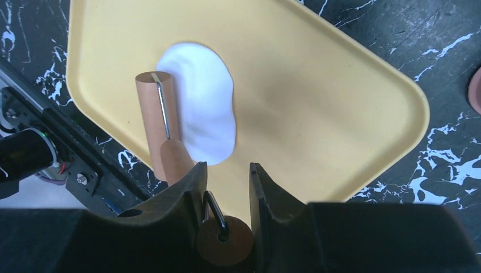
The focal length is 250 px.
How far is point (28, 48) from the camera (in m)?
0.308
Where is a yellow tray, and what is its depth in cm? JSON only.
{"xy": [331, 112], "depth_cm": 18.7}
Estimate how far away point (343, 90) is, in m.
0.177
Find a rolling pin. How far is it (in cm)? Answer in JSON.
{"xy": [172, 163], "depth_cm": 21.3}
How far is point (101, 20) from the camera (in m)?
0.239
